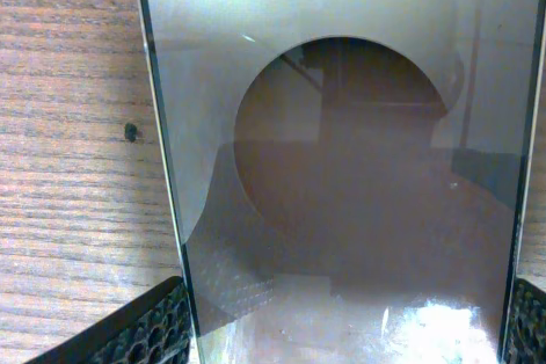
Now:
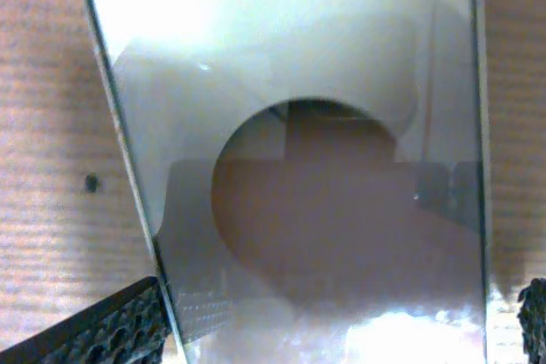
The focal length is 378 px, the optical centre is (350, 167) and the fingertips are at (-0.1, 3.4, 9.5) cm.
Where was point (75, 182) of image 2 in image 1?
[115, 131]
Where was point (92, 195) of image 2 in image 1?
[131, 144]
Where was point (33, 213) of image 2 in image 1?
[75, 164]
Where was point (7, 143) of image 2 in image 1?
[48, 89]
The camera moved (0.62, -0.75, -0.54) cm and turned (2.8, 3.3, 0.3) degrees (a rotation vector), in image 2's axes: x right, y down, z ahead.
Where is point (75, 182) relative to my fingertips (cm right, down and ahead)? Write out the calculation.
Match in image 1: (115, 131)
Lens distortion: small
Corrected for the turn = (115, 131) rotated by (-2.8, -3.3, -0.3) degrees = (84, 150)
Shift in y = 150 - 182 = -32 px
Pixels from centre = 150 - 167 = -17 px
Depth = (focal length · move down - pixels from centre · move ahead) / shift = (378 · (-0.75) - (-17) · (-0.54)) / (-32) = (-283.5 - 9.18) / (-32) = -292.68 / (-32) = 9.1 cm
Right of the camera = (x - centre x) · depth / focal length = (75 - 350) · 9.1 / 378 = -6.6 cm
Down from the camera = (y - centre y) · depth / focal length = (182 - 167) · 9.1 / 378 = 0.4 cm
From the fingertips = (right, down, depth) - fingertips = (-6.6, 0.4, 9.1) - (-0.1, 3.4, 9.5) = (-6.5, -3.0, -0.4) cm
Would closing now pinch that exact spot? no
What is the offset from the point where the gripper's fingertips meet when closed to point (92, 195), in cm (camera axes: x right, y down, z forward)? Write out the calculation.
Match in image 1: (131, 144)
Lens distortion: small
Corrected for the turn = (131, 144) rotated by (-2.8, -3.3, -0.3) degrees = (101, 163)
Shift in y = 163 - 195 = -32 px
Pixels from centre = 163 - 167 = -4 px
Depth = (focal length · move down - pixels from centre · move ahead) / shift = (378 · (-0.75) - (-4) · (-0.54)) / (-32) = (-283.5 - 2.16) / (-32) = -285.66 / (-32) = 8.9 cm
Right of the camera = (x - centre x) · depth / focal length = (92 - 350) · 8.9 / 378 = -6.1 cm
Down from the camera = (y - centre y) · depth / focal length = (195 - 167) · 8.9 / 378 = 0.7 cm
From the fingertips = (right, down, depth) - fingertips = (-6.1, 0.7, 8.9) - (-0.1, 3.4, 9.5) = (-6.0, -2.7, -0.6) cm
Would closing now pinch that exact spot? no
